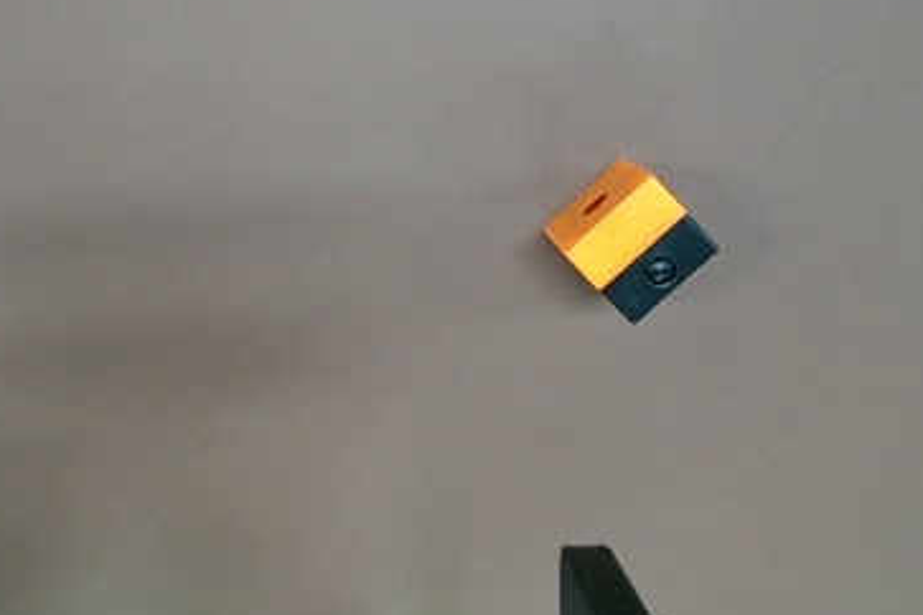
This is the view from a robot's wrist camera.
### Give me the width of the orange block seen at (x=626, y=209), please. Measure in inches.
3 in

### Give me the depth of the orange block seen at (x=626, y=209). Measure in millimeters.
596 mm

